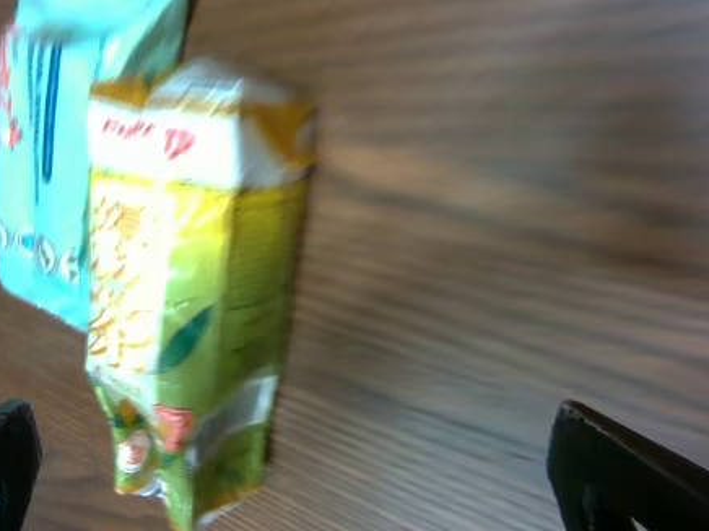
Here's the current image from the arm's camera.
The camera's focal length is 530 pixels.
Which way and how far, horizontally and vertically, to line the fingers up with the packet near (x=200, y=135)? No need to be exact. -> left by 22 mm; up by 40 mm
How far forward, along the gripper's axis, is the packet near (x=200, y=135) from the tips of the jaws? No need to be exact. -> approx. 55 mm
